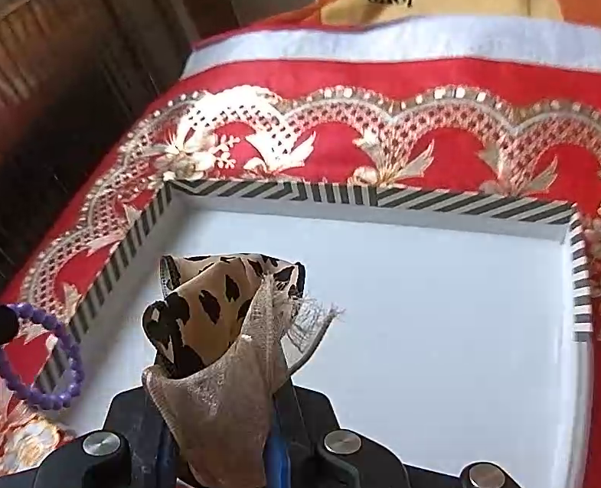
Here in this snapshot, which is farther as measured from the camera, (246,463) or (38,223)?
(38,223)

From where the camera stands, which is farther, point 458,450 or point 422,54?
point 422,54

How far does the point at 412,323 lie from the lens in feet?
0.975

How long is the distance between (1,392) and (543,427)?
39.6cm

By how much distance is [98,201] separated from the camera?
465mm

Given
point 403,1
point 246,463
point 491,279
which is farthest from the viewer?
point 403,1

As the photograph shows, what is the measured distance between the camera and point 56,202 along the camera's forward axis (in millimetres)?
594

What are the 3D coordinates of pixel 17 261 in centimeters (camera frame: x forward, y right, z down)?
(54.5, -37.1, 2.6)

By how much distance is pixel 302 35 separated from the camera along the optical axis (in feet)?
1.562

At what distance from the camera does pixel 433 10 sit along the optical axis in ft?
1.398

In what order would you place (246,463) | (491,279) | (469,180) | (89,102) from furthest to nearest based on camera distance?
(89,102) → (469,180) → (491,279) → (246,463)

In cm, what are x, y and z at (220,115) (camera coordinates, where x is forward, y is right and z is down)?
(48.0, -8.2, -13.6)

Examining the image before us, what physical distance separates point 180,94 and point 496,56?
0.351 m

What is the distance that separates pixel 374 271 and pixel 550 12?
1.027 ft

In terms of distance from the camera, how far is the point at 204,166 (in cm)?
46.2

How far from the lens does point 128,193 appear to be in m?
0.464

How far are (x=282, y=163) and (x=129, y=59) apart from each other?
0.417 metres

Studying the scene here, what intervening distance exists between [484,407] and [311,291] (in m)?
0.143

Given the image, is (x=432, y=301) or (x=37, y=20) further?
(x=37, y=20)

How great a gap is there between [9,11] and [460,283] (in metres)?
0.581

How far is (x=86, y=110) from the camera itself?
61.7 centimetres

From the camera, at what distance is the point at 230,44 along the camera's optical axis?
20.23 inches

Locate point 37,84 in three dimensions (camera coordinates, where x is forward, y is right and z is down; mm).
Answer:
(530, -341, -215)
